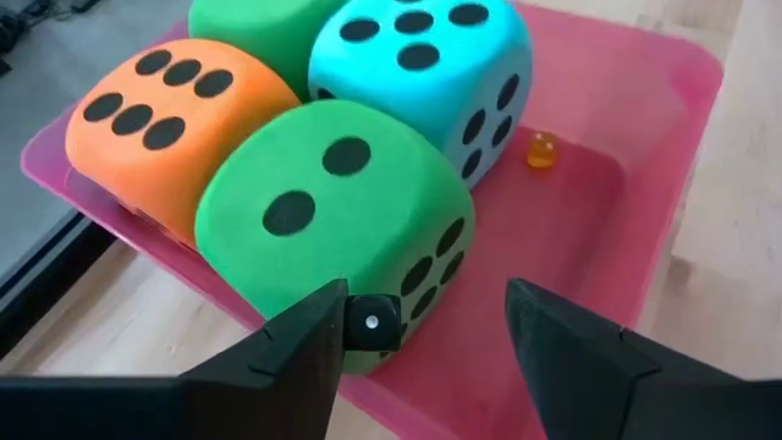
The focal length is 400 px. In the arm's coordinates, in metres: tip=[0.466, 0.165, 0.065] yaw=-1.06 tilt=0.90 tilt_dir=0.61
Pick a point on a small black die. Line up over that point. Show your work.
Small black die: pixel (370, 320)
Going straight down, the gripper lands at: (440, 357)
Offset right in the image ≈ -0.014 m
Offset up in the image ≈ -0.011 m (measured in the arm's xy plane; from this camera angle, the point appears above the landing spot)
Image right, in the arm's axes = (cos(yaw), sin(yaw)) = (cos(-1.06), sin(-1.06)) = (0.489, -0.872)
Image up, in the arm's axes = (-sin(yaw), cos(yaw)) = (0.872, 0.489)
Move = offset right × image right + offset up × image up = -0.014 × (0.489, -0.872) + (-0.011) × (0.872, 0.489) = (-0.016, 0.007) m
Goal = tip + move = (0.466, 0.165) + (-0.016, 0.007) = (0.450, 0.172) m
Length of the move = √((-0.016)² + 0.007²) = 0.017 m
Lined up before the move (within 0.02 m)? 0.017 < 0.02, so yes
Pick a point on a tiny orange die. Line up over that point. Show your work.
Tiny orange die: pixel (541, 149)
Going straight down, the gripper lands at: (440, 357)
Offset right in the image ≈ 0.061 m
Offset up in the image ≈ 0.103 m
Image right, in the arm's axes = (cos(yaw), sin(yaw)) = (cos(-1.06), sin(-1.06)) = (0.489, -0.872)
Image up, in the arm's axes = (-sin(yaw), cos(yaw)) = (0.872, 0.489)
Move = offset right × image right + offset up × image up = 0.061 × (0.489, -0.872) + 0.103 × (0.872, 0.489) = (0.120, -0.003) m
Goal = tip + move = (0.466, 0.165) + (0.120, -0.003) = (0.586, 0.162) m
Length of the move = √(0.120² + (-0.003)²) = 0.120 m
Lined up before the move (within 0.02 m)? 0.120 ≥ 0.02, so no
